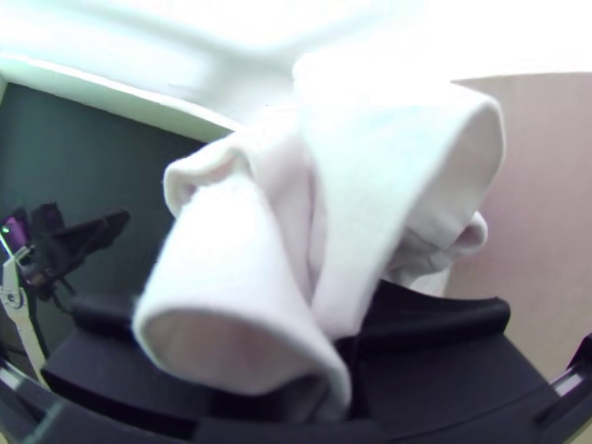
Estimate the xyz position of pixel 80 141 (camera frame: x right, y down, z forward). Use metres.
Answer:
(-1.137, -0.387, 1.119)

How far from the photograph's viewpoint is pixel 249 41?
1.534 ft

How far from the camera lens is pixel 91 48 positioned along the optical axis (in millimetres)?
531

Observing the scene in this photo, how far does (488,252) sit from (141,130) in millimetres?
1579

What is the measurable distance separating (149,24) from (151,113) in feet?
2.537

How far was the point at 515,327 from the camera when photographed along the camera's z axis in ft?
0.683

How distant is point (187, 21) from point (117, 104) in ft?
2.919

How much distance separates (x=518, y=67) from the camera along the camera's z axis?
227mm

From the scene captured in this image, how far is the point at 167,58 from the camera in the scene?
58.5cm

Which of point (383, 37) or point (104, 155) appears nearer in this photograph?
point (383, 37)

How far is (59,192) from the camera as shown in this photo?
3.499 ft

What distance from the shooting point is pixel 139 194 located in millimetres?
1319

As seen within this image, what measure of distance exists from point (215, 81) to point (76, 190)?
1.034 metres

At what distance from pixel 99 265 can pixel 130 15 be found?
121.1 cm

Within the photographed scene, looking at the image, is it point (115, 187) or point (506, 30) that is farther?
point (115, 187)

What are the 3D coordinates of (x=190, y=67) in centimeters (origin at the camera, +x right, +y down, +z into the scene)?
(-28.1, -40.1, 62.5)

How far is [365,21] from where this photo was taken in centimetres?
33.6

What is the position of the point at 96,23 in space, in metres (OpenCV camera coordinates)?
(-0.463, -0.437, 0.401)

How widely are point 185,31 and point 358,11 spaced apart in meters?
0.359

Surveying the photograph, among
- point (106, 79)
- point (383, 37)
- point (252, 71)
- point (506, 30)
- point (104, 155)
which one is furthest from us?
point (104, 155)

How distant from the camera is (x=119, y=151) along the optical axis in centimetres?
125.3

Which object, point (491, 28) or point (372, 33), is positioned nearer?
point (491, 28)

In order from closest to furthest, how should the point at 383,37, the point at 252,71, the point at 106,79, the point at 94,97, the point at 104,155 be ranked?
1. the point at 383,37
2. the point at 252,71
3. the point at 106,79
4. the point at 94,97
5. the point at 104,155
